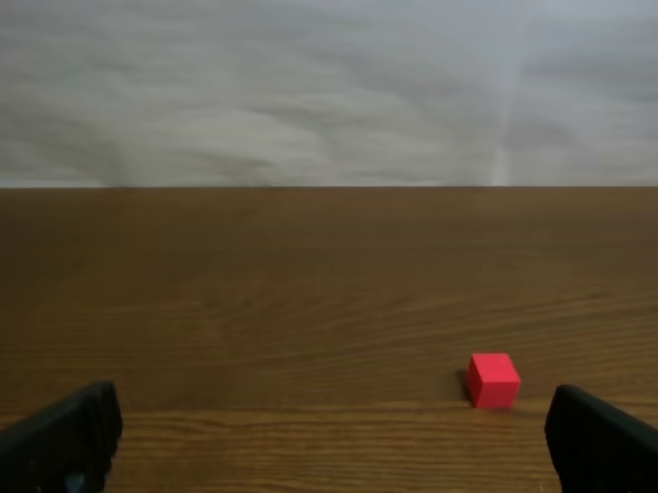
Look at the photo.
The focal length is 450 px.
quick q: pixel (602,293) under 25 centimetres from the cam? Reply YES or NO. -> NO.
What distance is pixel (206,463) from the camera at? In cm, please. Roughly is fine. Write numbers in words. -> Twenty-seven centimetres.
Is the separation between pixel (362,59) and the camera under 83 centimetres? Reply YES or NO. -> YES.
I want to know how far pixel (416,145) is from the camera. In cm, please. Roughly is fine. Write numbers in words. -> Sixty-two centimetres.
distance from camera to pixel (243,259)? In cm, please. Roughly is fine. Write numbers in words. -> Forty-seven centimetres.
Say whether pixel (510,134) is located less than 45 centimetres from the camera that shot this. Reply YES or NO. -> NO.
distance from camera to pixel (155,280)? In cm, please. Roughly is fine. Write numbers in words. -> Forty-four centimetres.
